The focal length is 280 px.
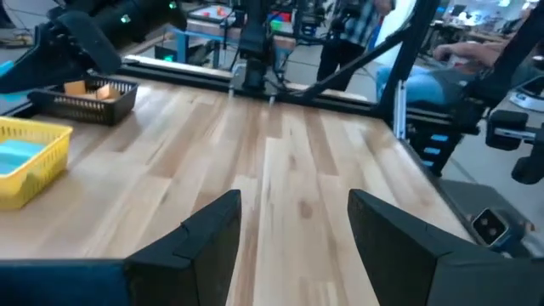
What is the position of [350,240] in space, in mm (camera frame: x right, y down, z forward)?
(101, 111, 361)

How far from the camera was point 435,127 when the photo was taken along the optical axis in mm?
755

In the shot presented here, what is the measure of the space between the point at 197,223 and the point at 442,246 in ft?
0.199

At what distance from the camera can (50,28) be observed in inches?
10.34

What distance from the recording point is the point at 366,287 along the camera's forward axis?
1.002ft

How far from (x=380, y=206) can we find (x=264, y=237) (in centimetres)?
27.0

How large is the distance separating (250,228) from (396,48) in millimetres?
576

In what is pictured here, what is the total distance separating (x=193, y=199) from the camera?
1.228ft

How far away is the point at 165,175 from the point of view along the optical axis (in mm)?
405

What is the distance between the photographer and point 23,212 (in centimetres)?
31.0

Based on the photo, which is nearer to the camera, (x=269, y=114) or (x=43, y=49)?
(x=43, y=49)

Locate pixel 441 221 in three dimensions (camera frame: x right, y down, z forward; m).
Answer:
(0.261, 0.102, 0.424)

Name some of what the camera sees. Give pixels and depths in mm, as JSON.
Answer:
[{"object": "black bin", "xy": [85, 107], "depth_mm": 469}]

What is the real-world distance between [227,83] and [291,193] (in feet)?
1.418

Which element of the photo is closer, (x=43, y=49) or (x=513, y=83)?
(x=43, y=49)

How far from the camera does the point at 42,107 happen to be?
0.468m

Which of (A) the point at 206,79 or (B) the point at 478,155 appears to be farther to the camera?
(B) the point at 478,155

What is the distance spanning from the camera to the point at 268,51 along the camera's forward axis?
665mm
